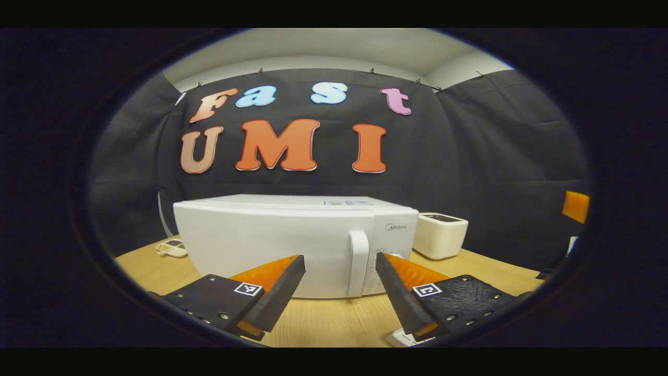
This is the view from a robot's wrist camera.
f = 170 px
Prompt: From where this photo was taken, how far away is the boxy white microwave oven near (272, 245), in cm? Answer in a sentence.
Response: The depth of the boxy white microwave oven near (272, 245) is 22.2 centimeters.

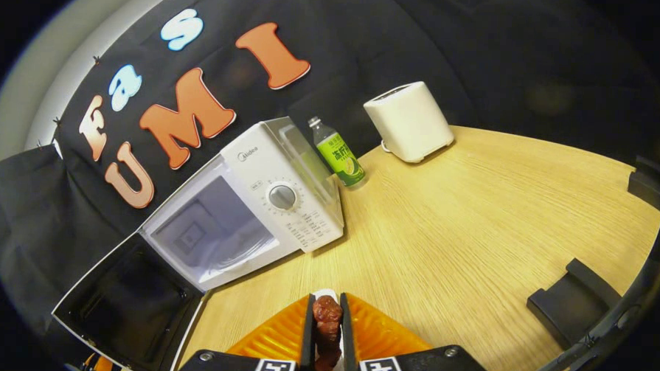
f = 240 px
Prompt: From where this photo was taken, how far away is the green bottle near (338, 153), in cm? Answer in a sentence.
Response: The depth of the green bottle near (338, 153) is 51.9 centimeters.

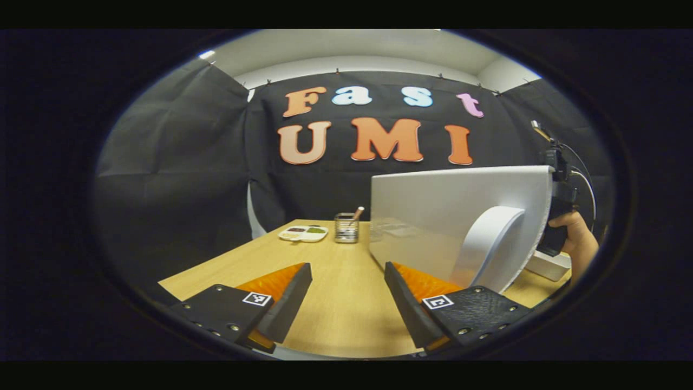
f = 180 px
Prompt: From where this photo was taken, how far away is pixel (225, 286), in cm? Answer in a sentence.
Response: The depth of pixel (225, 286) is 7.5 centimeters.

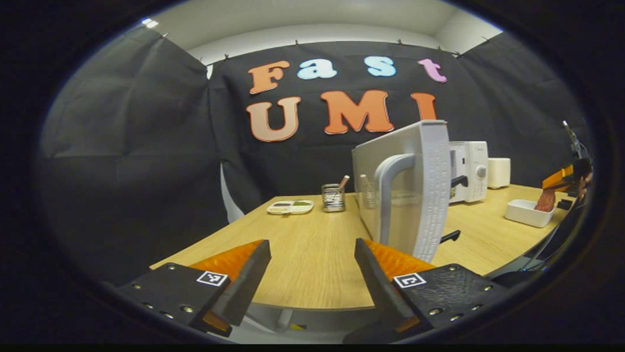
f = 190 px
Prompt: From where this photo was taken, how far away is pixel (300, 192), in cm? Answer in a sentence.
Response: The depth of pixel (300, 192) is 105.8 centimeters.

